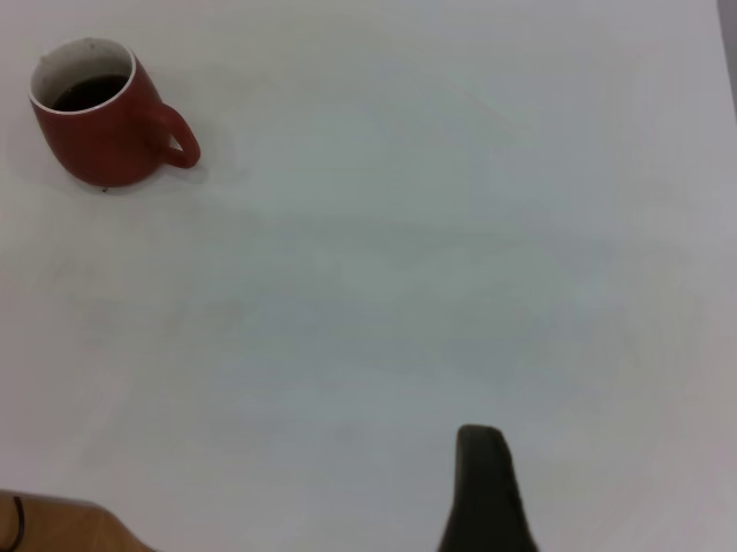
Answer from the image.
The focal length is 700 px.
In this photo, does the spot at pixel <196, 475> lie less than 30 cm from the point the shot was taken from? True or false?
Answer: False
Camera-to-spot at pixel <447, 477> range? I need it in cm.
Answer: 45.8 cm from the camera.
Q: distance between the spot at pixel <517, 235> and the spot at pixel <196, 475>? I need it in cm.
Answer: Just about 29.5 cm.
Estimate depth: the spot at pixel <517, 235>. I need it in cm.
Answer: Roughly 54.7 cm.
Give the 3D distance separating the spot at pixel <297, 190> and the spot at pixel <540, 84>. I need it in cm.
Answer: Around 23.8 cm.
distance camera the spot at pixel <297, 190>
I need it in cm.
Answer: It's roughly 57.0 cm from the lens.
